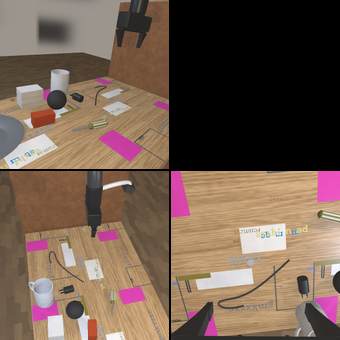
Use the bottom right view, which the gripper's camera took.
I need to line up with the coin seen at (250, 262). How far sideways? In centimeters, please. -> 1.3 left
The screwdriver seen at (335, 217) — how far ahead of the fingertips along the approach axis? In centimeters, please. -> 21.0
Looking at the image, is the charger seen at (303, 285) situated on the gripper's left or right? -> right
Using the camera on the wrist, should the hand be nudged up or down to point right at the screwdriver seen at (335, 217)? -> up
